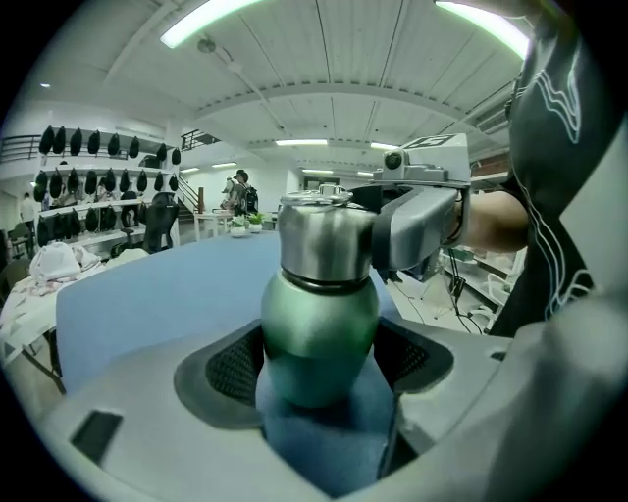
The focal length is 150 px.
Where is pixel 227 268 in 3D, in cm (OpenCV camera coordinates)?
(-19.6, 4.4, 29.4)

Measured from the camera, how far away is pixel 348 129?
111.98 inches

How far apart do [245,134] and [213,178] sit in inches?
96.96

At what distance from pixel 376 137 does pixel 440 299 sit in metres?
3.689

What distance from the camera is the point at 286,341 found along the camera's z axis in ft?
0.260

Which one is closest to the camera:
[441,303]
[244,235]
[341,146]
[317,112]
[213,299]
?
[213,299]

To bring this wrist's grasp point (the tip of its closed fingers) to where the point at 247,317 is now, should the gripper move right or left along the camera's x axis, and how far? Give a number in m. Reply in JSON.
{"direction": "left", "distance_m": 0.096}

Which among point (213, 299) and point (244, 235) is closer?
point (213, 299)

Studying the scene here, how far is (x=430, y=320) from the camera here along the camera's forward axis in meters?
1.323

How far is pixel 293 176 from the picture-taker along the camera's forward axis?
16.125 feet

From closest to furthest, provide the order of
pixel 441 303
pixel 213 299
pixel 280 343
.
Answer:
pixel 280 343 → pixel 213 299 → pixel 441 303

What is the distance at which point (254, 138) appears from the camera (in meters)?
3.462

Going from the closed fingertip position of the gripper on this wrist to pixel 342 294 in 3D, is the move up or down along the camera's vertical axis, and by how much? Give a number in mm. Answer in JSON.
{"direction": "up", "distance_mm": 28}

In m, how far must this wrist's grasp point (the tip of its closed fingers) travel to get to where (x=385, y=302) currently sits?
0.159

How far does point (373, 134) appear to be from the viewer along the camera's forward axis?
2.867 metres

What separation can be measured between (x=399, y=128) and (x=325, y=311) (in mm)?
3852

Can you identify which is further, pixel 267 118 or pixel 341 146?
pixel 341 146

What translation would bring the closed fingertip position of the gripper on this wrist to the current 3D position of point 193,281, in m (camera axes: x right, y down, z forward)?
(-0.231, 0.008, 0.110)

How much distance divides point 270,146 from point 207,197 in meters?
3.166

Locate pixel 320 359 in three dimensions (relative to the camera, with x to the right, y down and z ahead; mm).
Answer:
(2, 67, 77)

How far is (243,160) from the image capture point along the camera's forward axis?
462.1 centimetres

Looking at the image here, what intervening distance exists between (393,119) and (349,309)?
11.634 feet

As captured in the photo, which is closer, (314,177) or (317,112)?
(317,112)

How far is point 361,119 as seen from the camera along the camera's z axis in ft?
7.693

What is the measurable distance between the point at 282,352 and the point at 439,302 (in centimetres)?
236.8

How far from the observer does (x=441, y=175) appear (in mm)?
97

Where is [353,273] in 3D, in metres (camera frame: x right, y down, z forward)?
(0.020, 0.014, 0.079)
